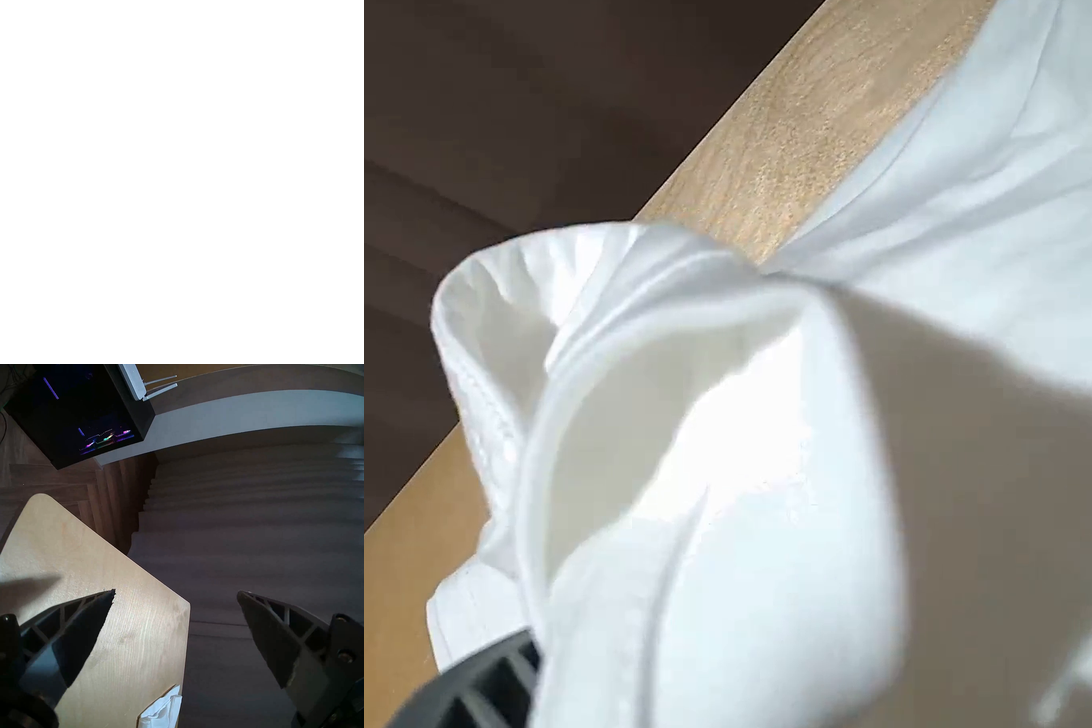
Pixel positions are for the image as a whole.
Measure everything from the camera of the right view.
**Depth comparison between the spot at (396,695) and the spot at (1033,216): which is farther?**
the spot at (396,695)

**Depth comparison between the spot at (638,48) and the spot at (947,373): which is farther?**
the spot at (638,48)

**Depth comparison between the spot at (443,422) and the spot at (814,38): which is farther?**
the spot at (443,422)

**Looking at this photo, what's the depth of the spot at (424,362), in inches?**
38.0 inches

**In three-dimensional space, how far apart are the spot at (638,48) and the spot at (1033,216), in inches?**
27.3 inches

